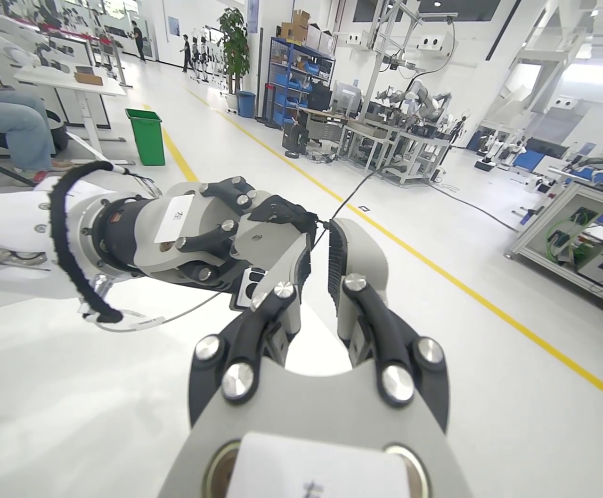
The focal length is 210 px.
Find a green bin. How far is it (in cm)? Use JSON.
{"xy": [145, 136], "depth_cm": 208.9}
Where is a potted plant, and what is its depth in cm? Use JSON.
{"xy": [234, 33], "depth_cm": 441.1}
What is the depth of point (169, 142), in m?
2.848
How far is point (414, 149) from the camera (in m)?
3.514
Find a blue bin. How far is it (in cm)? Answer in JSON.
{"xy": [245, 103], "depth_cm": 488.9}
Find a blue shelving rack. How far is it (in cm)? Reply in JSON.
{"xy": [302, 70], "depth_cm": 429.8}
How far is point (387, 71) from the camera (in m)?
4.061
